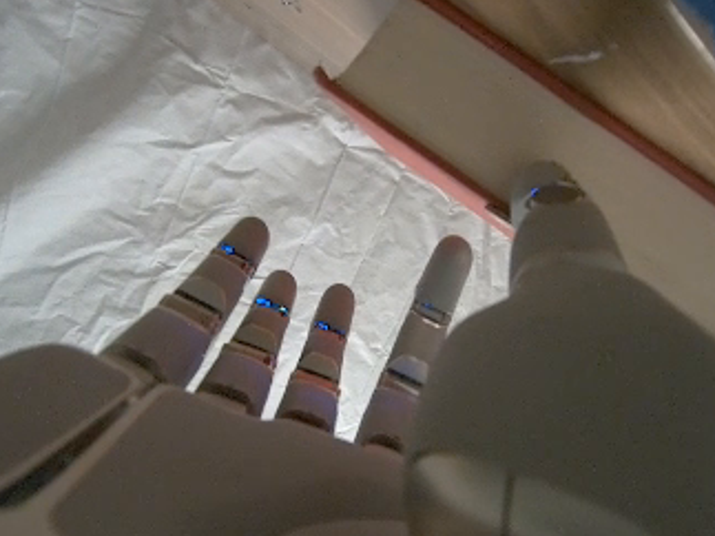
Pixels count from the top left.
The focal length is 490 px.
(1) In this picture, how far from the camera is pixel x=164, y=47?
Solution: Roughly 71.2 centimetres.
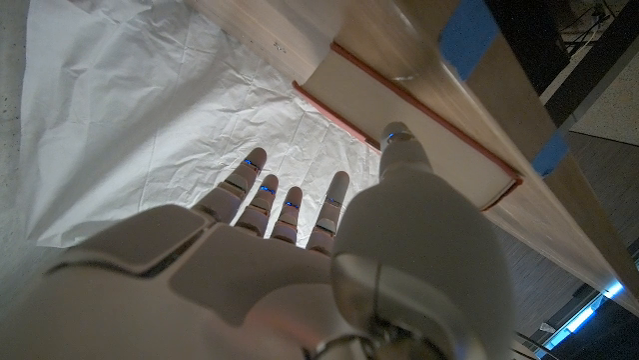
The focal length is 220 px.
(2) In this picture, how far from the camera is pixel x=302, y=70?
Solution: Roughly 37.2 centimetres.
